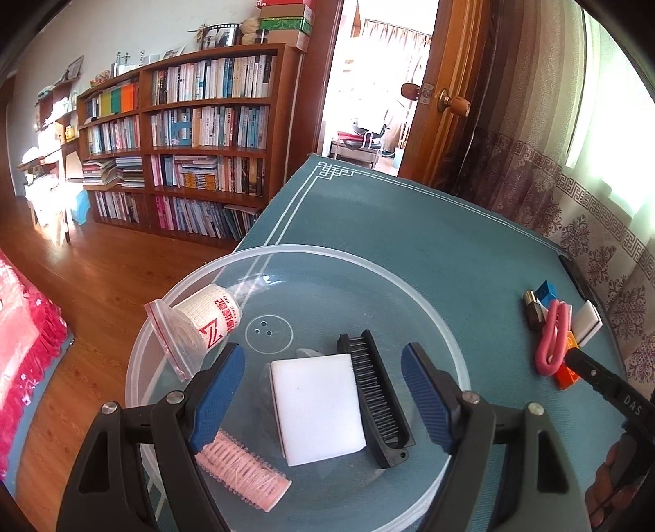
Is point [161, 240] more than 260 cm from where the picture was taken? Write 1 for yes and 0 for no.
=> 0
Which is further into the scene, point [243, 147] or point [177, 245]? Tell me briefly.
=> Point [177, 245].
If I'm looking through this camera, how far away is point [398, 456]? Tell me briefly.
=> Looks like 11.9 cm.
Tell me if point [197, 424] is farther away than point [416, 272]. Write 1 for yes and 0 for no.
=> 0
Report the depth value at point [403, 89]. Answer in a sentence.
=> It's 49.3 cm away.
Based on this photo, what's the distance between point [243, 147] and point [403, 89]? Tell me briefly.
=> Roughly 79.8 cm.
